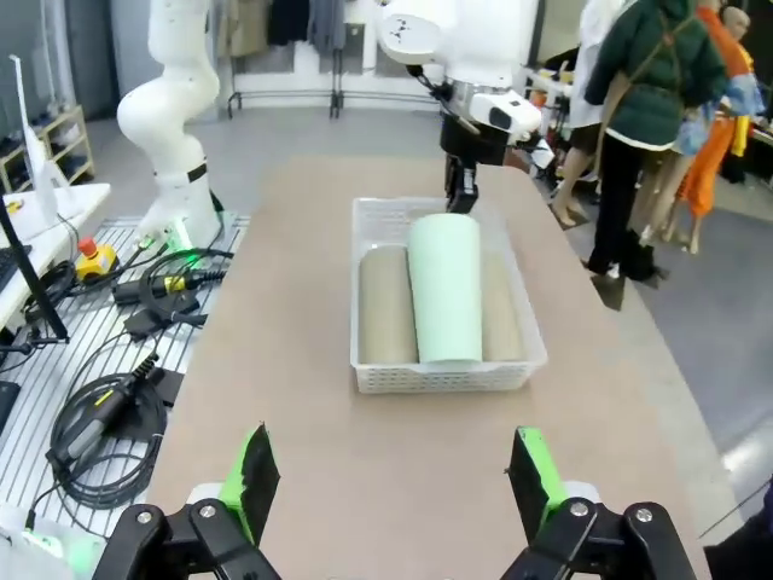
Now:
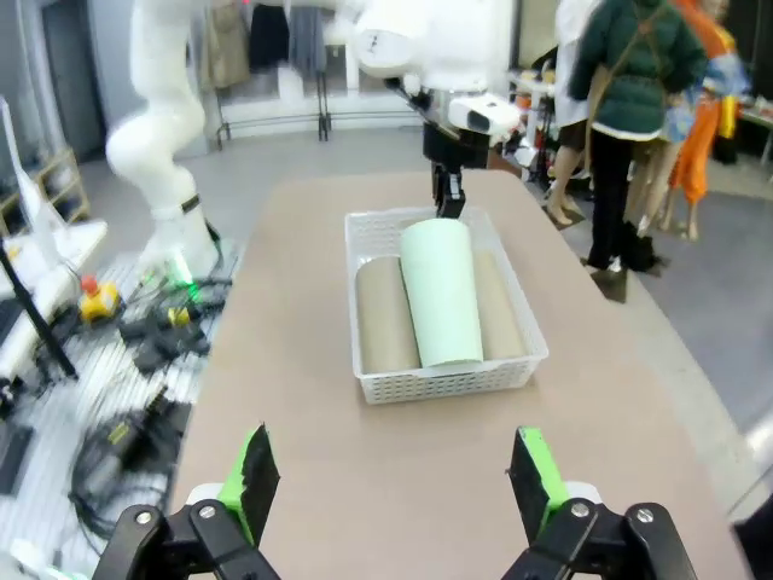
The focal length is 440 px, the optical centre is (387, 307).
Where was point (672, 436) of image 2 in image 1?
[660, 452]
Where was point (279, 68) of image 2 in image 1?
[297, 42]
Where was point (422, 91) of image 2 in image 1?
[445, 81]
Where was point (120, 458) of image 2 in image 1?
[102, 422]
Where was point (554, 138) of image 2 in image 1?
[566, 138]
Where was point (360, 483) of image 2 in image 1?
[347, 472]
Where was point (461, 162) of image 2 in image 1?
[478, 157]
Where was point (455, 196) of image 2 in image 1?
[468, 191]
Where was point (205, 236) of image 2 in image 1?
[209, 205]
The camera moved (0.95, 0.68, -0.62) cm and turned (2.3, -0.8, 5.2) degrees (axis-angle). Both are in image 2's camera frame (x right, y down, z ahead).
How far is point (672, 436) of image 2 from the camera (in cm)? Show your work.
Same point in image 1: (660, 452)
Lens distortion: too large to triangulate
Depth ≈ 43.1 cm
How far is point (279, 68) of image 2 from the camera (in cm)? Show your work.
Same point in image 1: (297, 42)
Lens distortion: too large to triangulate
Depth ≈ 331.5 cm
